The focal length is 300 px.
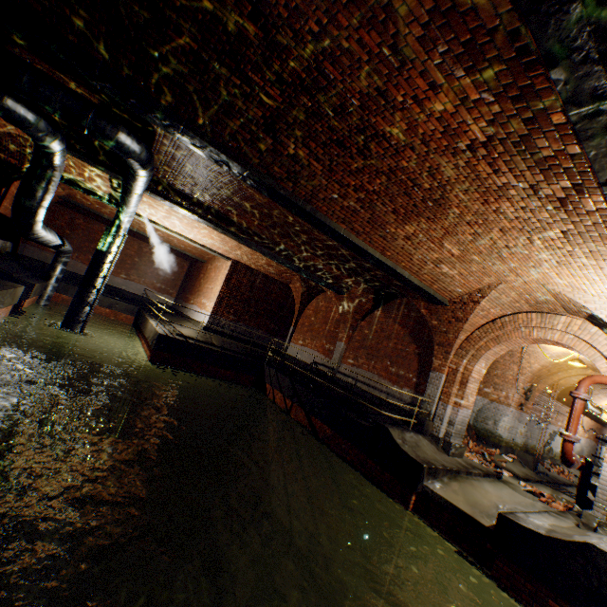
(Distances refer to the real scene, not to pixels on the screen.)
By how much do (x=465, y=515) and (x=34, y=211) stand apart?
40.4ft

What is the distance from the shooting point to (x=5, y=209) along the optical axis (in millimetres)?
13430

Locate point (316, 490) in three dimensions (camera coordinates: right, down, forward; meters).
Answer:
(0.40, 5.92, 9.59)

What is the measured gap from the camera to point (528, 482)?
35.1 feet

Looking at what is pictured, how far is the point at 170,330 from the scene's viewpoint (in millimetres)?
14172

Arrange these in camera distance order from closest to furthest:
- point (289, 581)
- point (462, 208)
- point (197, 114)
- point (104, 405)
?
1. point (197, 114)
2. point (462, 208)
3. point (289, 581)
4. point (104, 405)

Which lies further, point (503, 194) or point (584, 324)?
point (584, 324)

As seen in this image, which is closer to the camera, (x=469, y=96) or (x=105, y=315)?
(x=469, y=96)

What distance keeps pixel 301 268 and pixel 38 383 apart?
11.3 m

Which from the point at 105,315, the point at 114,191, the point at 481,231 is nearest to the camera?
the point at 481,231

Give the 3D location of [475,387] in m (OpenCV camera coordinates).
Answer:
(5.49, 2.68, 9.69)

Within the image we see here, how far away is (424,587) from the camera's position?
21.6 feet

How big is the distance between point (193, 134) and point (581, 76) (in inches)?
198

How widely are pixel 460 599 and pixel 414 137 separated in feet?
28.0

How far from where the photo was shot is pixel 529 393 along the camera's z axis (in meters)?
13.2

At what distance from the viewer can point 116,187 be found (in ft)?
38.6

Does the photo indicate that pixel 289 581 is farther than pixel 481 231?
Yes

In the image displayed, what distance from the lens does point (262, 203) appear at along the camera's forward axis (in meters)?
8.19

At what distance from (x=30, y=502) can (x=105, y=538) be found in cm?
235

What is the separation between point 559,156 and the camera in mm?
3303

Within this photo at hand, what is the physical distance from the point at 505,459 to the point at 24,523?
51.5 ft

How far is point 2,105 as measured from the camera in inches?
223

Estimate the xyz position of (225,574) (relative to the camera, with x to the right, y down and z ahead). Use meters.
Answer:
(-2.16, 7.49, 8.39)
